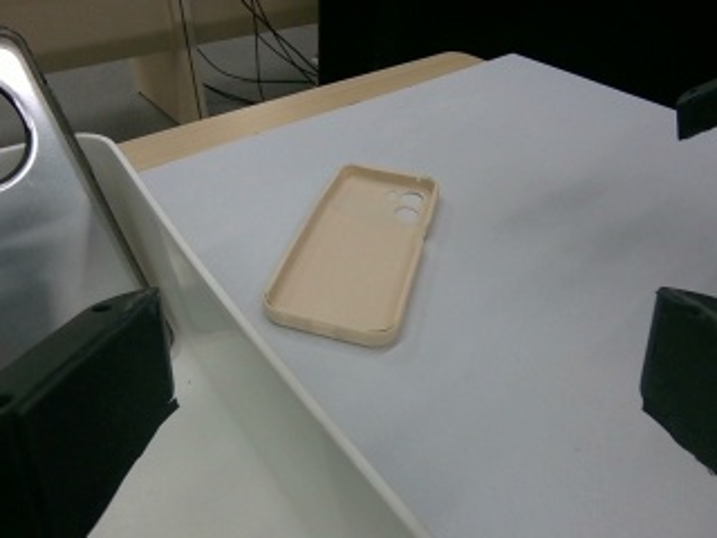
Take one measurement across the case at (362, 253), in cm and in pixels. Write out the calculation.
Physical size ≈ 8.4 cm
Edges: (298, 235), (416, 269)
Size in the image = sqrt((416 - 298)^2 + (269 - 235)^2) = 123 px
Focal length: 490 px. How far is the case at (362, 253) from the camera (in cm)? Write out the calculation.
Depth = focal length * physical size / size in the image = 490 * 8.4 / 123 = 33.5 cm
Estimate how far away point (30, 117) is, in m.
0.217
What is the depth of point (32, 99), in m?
0.217
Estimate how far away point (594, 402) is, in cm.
25.1
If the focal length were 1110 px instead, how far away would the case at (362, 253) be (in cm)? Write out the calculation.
Depth = focal length * physical size / size in the image = 1110 * 8.4 / 123 = 75.8 cm
